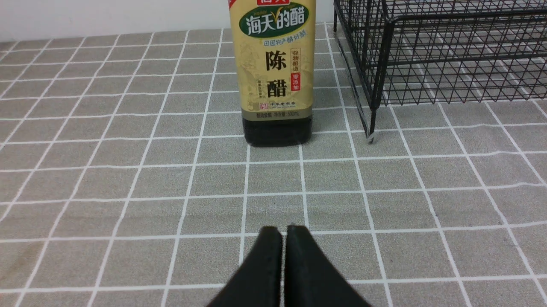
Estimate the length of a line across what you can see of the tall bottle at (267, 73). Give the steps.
Real size ≈ 6.1 cm
Endpoints: (237, 73), (313, 73)
Size in pixels = 313 − 237 = 76 px
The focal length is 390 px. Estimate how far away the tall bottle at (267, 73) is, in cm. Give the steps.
Depth = focal length × real size ÷ size in pixels = 390 × 6.1 ÷ 76 = 31.3 cm
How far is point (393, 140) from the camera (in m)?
0.36
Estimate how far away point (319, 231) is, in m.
0.29
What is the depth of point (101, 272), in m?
0.27
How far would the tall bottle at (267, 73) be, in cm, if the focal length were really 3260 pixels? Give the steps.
Depth = focal length × real size ÷ size in pixels = 3260 × 6.1 ÷ 76 = 261.7 cm
